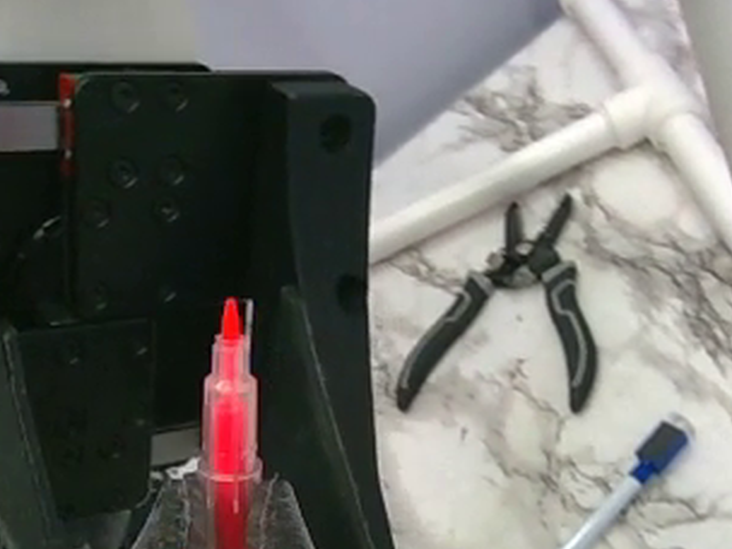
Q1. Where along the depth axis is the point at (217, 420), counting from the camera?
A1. Its depth is about 13.4 centimeters.

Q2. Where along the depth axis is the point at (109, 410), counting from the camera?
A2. Its depth is about 19.9 centimeters.

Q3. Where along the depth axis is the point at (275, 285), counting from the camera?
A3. Its depth is about 19.4 centimeters.

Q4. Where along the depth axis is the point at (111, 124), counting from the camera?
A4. Its depth is about 18.0 centimeters.

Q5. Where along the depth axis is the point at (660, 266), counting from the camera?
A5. Its depth is about 55.9 centimeters.

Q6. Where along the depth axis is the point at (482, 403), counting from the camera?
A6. Its depth is about 54.9 centimeters.

